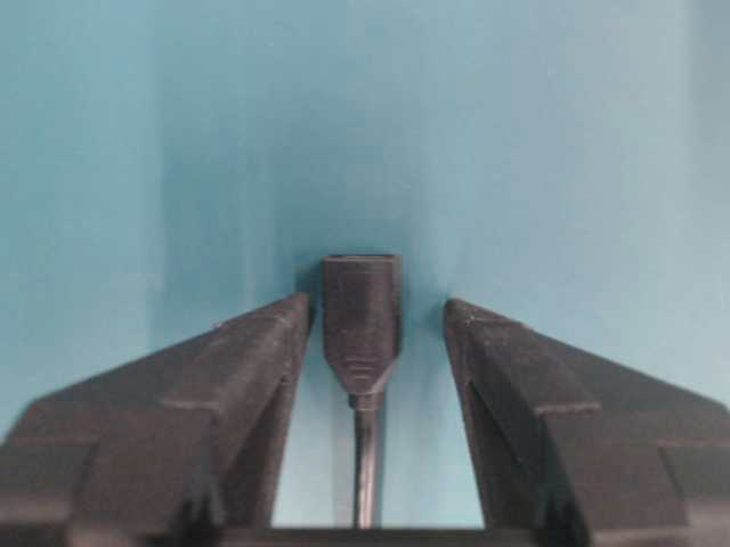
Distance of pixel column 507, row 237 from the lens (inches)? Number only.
6.8
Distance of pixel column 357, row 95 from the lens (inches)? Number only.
6.6
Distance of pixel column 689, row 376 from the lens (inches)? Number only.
6.9
